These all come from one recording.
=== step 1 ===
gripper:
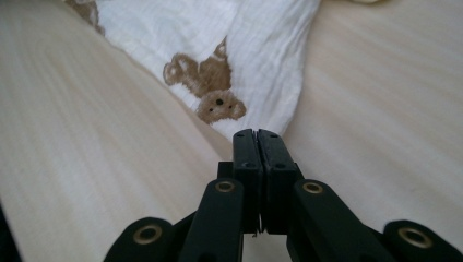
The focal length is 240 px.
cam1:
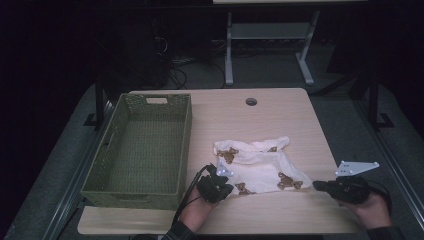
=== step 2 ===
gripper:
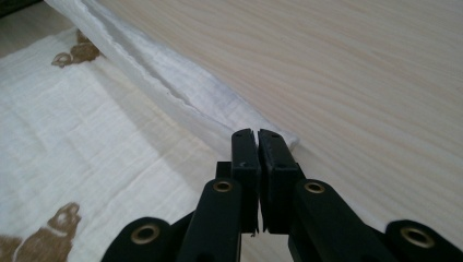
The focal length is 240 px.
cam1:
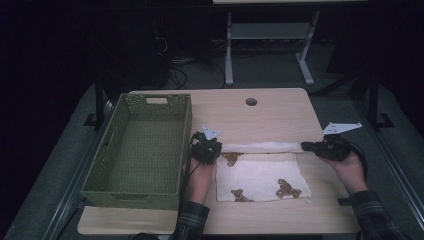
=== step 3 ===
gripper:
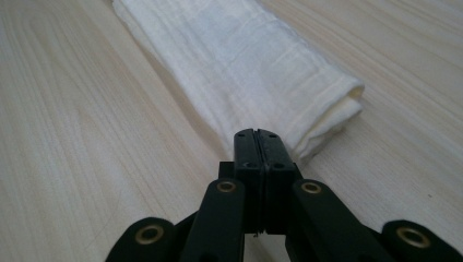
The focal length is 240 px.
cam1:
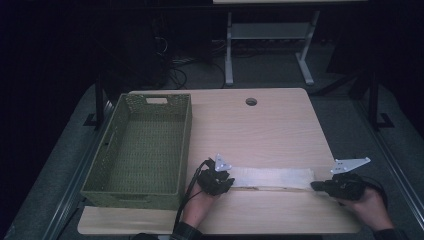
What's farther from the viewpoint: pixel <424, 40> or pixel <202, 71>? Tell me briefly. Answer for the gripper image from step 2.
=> Pixel <424, 40>, I'd say.
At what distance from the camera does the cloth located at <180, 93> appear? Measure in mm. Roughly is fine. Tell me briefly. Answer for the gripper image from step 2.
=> The cloth located at <180, 93> sits about 187 mm away.
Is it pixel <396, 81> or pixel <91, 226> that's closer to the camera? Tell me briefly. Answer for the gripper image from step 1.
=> Going with pixel <91, 226>.
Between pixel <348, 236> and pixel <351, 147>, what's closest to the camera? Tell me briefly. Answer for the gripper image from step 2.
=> Looks like pixel <348, 236>.
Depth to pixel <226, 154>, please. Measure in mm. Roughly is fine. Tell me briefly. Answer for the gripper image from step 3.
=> 110 mm.
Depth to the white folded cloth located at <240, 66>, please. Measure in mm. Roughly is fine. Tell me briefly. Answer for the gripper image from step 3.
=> Maybe 125 mm.
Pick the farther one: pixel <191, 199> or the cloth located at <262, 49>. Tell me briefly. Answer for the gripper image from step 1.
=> The cloth located at <262, 49>, I'd say.
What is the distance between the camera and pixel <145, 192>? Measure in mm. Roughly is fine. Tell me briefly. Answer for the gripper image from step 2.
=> Looks like 165 mm.
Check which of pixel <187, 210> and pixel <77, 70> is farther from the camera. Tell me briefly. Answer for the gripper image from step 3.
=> The farther one is pixel <77, 70>.
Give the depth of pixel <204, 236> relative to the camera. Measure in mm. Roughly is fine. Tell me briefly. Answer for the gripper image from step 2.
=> It's roughly 52 mm from the lens.
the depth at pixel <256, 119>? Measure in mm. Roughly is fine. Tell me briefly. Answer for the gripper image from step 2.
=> Roughly 174 mm.
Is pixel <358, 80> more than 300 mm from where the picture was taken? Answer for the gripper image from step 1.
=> No.
